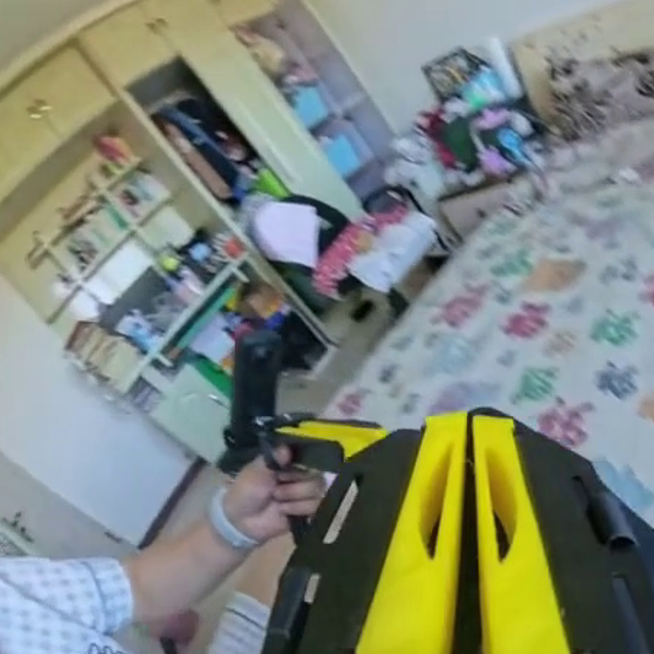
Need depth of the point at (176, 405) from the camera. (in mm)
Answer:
2423 millimetres
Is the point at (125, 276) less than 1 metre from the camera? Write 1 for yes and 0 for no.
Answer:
0
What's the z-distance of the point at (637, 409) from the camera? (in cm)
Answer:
45.3 centimetres
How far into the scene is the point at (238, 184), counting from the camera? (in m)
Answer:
2.585 metres
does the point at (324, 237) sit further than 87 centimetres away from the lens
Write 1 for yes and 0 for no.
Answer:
1
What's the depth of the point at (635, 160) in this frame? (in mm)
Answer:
1029 millimetres
